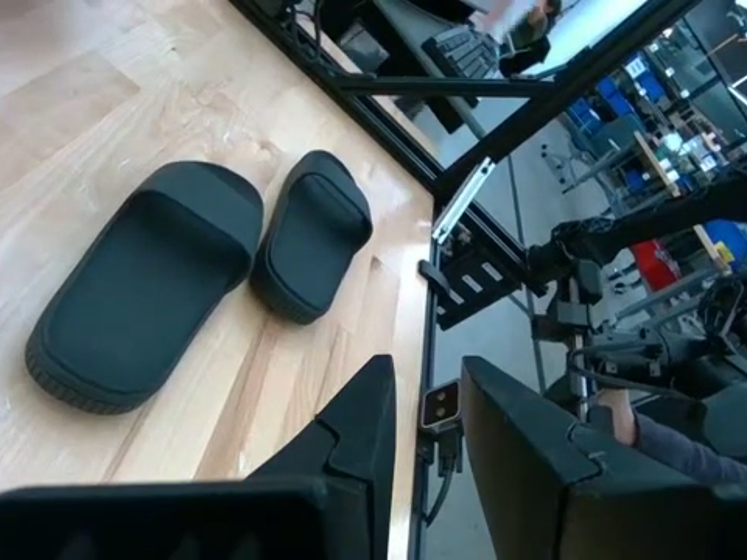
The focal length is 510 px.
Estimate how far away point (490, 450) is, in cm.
8.5
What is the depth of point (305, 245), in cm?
45.8
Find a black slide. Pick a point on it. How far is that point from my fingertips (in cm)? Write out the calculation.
Where the fingertips would meet: at (428, 374), depth ~ 11.0 cm
Black slide: at (168, 257), depth ~ 33.7 cm
Ahead = object depth - fingertip depth = 33.7 - 11.0 = 22.7 cm
Right of the fingertips ~ -15.3 cm
Down from the fingertips ~ -3.8 cm
Straight-line distance = sqrt(ahead**2 + right**2 + down**2) = sqrt(22.7**2 + (-15.3)**2 + (-3.8)**2) = 27.6 cm
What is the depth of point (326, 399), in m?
0.42
